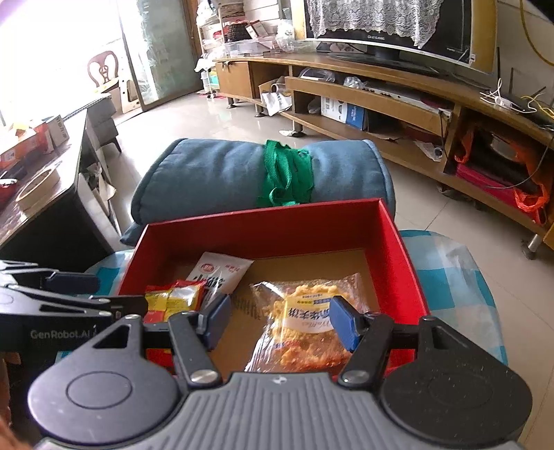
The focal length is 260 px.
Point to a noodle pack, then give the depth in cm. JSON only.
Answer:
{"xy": [173, 301], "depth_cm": 23.7}

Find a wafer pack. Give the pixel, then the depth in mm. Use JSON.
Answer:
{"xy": [305, 321], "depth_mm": 200}

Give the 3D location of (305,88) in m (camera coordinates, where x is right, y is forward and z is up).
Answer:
(0.104, 0.893, 0.605)

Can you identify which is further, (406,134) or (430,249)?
(406,134)

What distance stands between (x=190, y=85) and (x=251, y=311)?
2806mm

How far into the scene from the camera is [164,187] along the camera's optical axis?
306 millimetres

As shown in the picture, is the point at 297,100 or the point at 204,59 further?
the point at 204,59

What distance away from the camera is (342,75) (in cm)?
79.4

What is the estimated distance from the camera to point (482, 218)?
0.680 m

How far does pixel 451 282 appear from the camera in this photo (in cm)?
25.5

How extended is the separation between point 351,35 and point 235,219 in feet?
3.280

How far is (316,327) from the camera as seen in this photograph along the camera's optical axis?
7.72 inches

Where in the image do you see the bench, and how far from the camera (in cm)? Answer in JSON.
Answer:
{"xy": [457, 276], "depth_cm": 25.8}

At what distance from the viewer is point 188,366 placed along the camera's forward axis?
0.060 m

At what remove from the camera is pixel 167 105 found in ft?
6.810

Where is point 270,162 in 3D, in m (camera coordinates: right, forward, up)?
(-0.011, 0.323, 0.101)

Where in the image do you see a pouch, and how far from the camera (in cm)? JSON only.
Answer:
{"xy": [218, 273], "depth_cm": 27.6}

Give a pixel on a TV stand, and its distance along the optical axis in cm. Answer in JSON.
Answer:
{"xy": [380, 100], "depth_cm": 67.0}

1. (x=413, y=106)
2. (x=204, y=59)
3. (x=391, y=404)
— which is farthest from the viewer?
(x=204, y=59)

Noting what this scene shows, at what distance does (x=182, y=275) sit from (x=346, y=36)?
3.542 feet

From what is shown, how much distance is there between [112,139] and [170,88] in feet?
4.249

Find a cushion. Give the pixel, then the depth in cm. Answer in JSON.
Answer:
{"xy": [215, 172], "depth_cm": 33.1}

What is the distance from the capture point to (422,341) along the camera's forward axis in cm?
6.8
